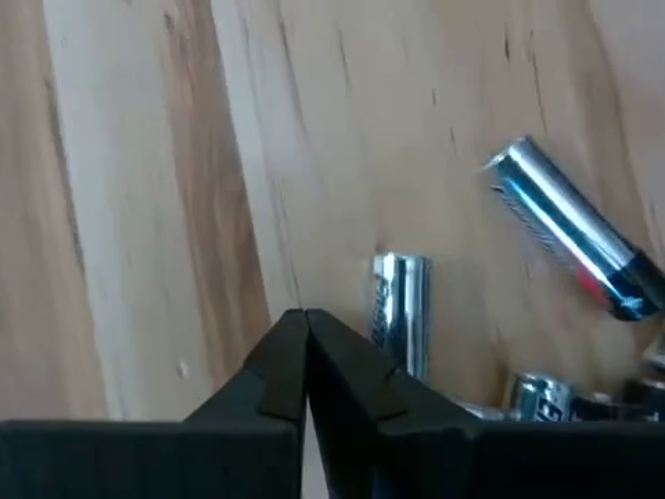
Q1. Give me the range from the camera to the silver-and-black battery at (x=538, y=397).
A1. Roughly 3.9 inches

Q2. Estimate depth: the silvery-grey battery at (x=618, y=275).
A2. Roughly 3.9 inches

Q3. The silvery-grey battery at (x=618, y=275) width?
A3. Roughly 0.5 inches

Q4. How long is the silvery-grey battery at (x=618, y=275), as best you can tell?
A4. Roughly 1.9 inches

